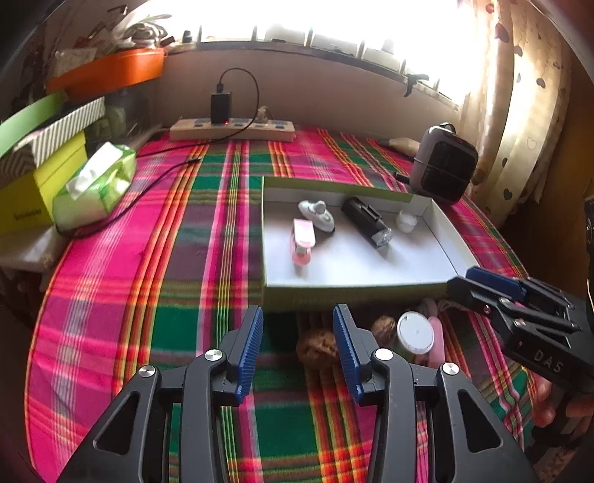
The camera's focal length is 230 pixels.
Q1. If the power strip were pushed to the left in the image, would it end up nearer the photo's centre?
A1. No

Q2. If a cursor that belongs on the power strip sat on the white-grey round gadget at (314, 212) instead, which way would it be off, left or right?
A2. Right

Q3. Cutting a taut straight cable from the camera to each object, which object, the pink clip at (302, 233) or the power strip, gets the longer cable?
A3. The power strip

